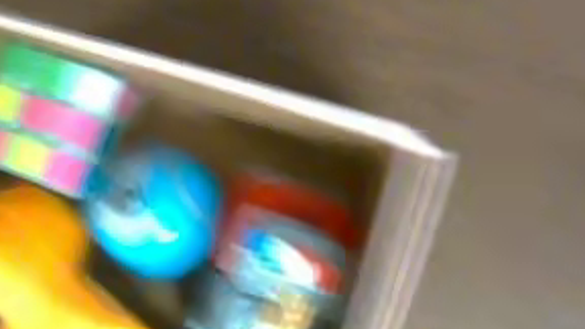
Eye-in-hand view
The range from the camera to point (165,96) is 13.1 inches.
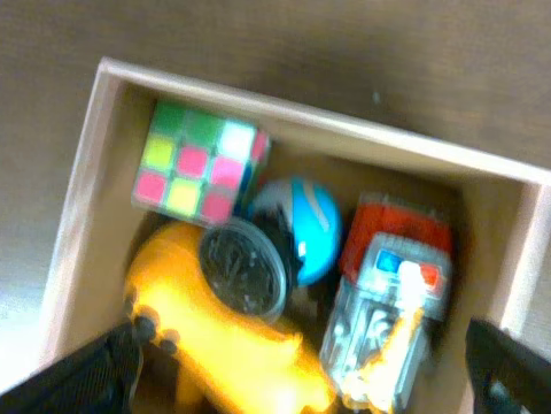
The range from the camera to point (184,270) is 7.8 inches.
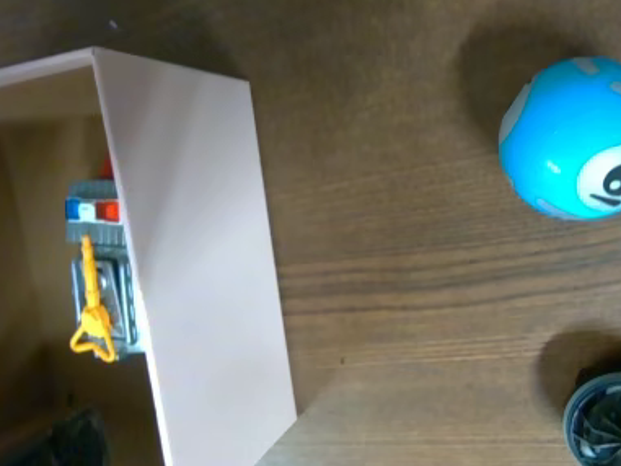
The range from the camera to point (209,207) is 9.9 inches.
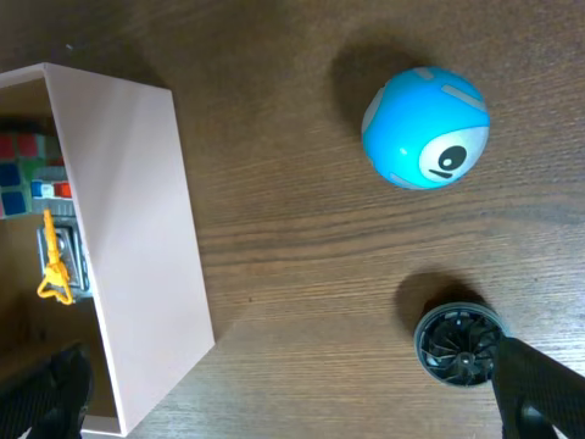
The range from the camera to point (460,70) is 8.7 inches.
